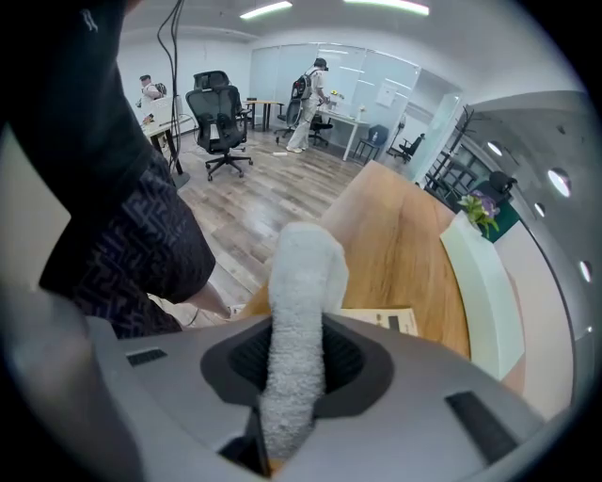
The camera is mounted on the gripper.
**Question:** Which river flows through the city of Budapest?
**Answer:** The Danube

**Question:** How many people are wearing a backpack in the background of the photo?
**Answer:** One person is wearing a backpack.

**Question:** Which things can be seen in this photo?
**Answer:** The photo shows a gripper, a fluffy textile item, a desk, office chairs, a plant, hanging cables and several people.

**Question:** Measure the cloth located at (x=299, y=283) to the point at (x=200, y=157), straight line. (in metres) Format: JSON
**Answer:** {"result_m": 2.59}

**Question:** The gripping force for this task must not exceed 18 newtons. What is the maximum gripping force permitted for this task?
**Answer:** 18 newtons

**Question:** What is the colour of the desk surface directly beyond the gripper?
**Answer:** Light brown

